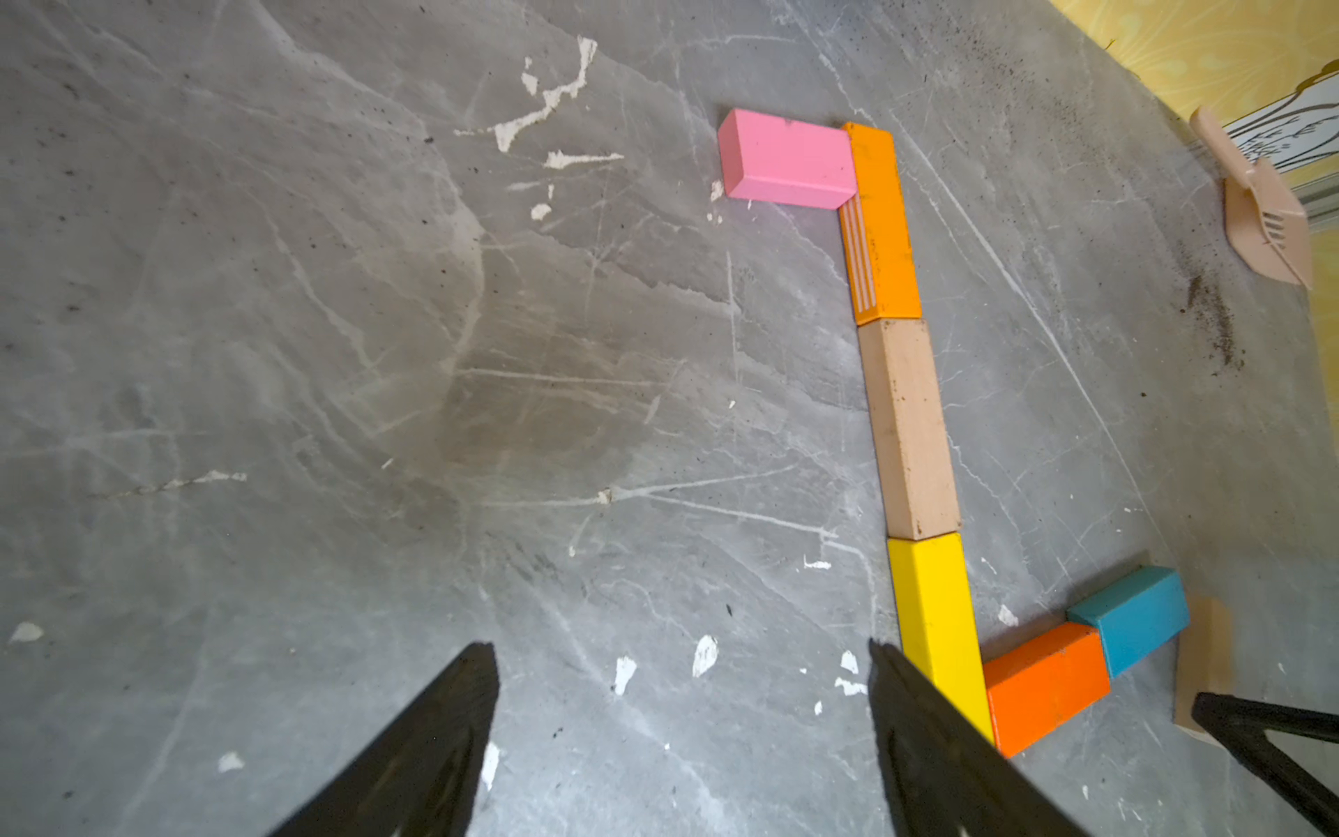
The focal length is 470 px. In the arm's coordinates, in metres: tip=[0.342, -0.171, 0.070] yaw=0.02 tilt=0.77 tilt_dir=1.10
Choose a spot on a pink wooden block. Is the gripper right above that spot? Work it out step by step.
Pink wooden block: at (788, 161)
Where the gripper would land: (593, 607)
Gap right in the image: about 0.071 m
Gap up in the image: about 0.161 m
Image right, in the arm's axes = (cos(yaw), sin(yaw)) = (cos(0.02), sin(0.02)) = (1.000, 0.020)
Image up, in the arm's axes = (-sin(yaw), cos(yaw)) = (-0.020, 1.000)
Move = gap right * image right + gap up * image up = 0.071 * (1.000, 0.020) + 0.161 * (-0.020, 1.000) = (0.068, 0.162) m
New position = tip + move = (0.342, -0.171) + (0.068, 0.162) = (0.410, -0.009) m
Length of the move = sqrt(0.068^2 + 0.162^2) = 0.176 m
Lined up (within 0.02 m)? 0.176 >= 0.02, so no
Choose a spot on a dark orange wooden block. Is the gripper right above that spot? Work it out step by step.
Dark orange wooden block: at (1048, 678)
Where the gripper would land: (593, 607)
Gap right in the image: about 0.208 m
Gap up in the image: about -0.043 m
Image right, in the arm's axes = (cos(yaw), sin(yaw)) = (cos(0.02), sin(0.02)) = (1.000, 0.020)
Image up, in the arm's axes = (-sin(yaw), cos(yaw)) = (-0.020, 1.000)
Move = gap right * image right + gap up * image up = 0.208 * (1.000, 0.020) + (-0.043) * (-0.020, 1.000) = (0.209, -0.039) m
New position = tip + move = (0.342, -0.171) + (0.209, -0.039) = (0.551, -0.210) m
Length of the move = sqrt(0.209^2 + (-0.039)^2) = 0.213 m
Lined up (within 0.02 m)? 0.213 >= 0.02, so no
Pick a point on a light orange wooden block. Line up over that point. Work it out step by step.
Light orange wooden block: at (923, 513)
Where the gripper would land: (593, 607)
Gap right in the image: about 0.135 m
Gap up in the image: about 0.027 m
Image right, in the arm's axes = (cos(yaw), sin(yaw)) = (cos(0.02), sin(0.02)) = (1.000, 0.020)
Image up, in the arm's axes = (-sin(yaw), cos(yaw)) = (-0.020, 1.000)
Move = gap right * image right + gap up * image up = 0.135 * (1.000, 0.020) + 0.027 * (-0.020, 1.000) = (0.134, 0.030) m
New position = tip + move = (0.342, -0.171) + (0.134, 0.030) = (0.476, -0.141) m
Length of the move = sqrt(0.134^2 + 0.030^2) = 0.137 m
Lined up before the move (within 0.02 m)? 0.137 >= 0.02, so no
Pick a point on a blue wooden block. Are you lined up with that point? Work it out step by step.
Blue wooden block: at (1137, 612)
Where the gripper would land: (593, 607)
Gap right in the image: about 0.290 m
Gap up in the image: about -0.023 m
Image right, in the arm's axes = (cos(yaw), sin(yaw)) = (cos(0.02), sin(0.02)) = (1.000, 0.020)
Image up, in the arm's axes = (-sin(yaw), cos(yaw)) = (-0.020, 1.000)
Move = gap right * image right + gap up * image up = 0.290 * (1.000, 0.020) + (-0.023) * (-0.020, 1.000) = (0.290, -0.017) m
New position = tip + move = (0.342, -0.171) + (0.290, -0.017) = (0.632, -0.188) m
Length of the move = sqrt(0.290^2 + (-0.017)^2) = 0.290 m
Lined up (within 0.02 m)? 0.290 >= 0.02, so no
